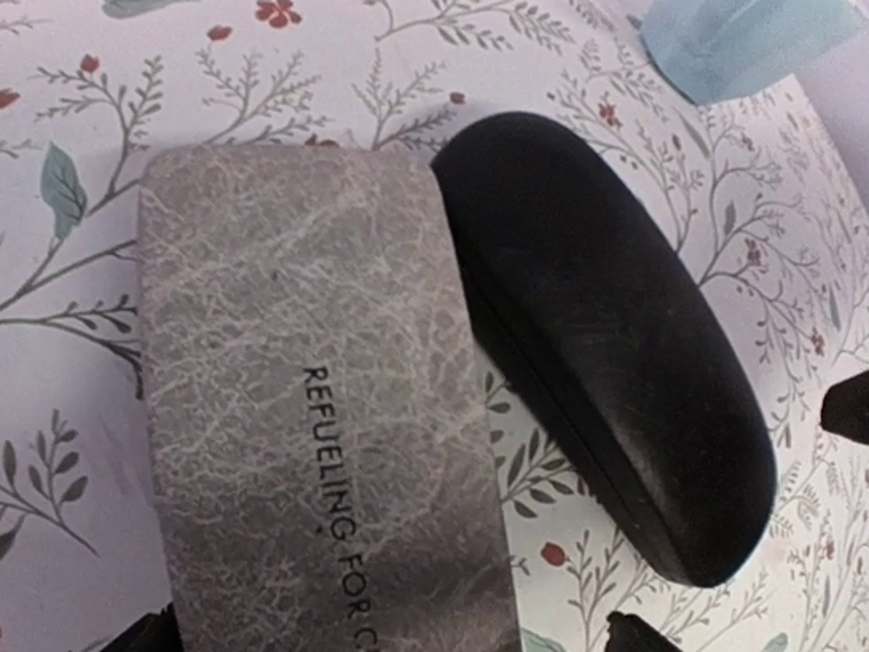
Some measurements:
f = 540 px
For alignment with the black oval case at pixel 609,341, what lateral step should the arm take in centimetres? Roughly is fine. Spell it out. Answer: Right: five centimetres
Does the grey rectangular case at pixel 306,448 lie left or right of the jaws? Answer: Left
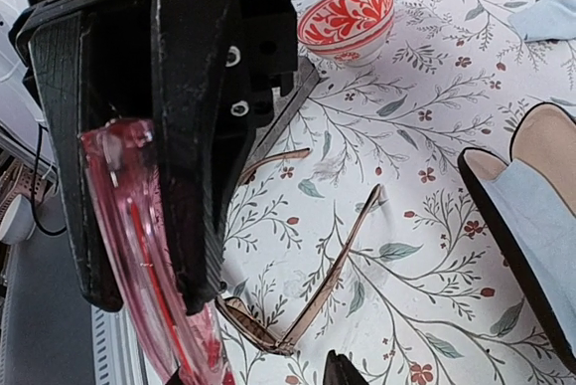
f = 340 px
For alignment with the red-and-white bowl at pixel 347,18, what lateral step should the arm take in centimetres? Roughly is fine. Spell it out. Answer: Right: ten centimetres
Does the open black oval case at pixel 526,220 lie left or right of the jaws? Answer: Right
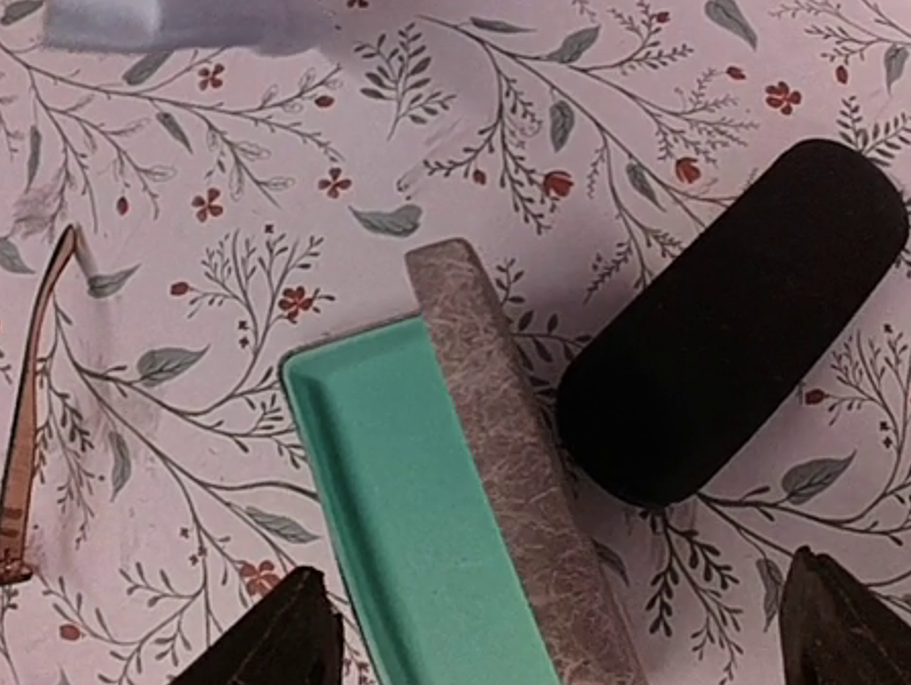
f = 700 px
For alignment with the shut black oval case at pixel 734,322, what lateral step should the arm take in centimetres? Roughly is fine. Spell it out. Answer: Right: six centimetres
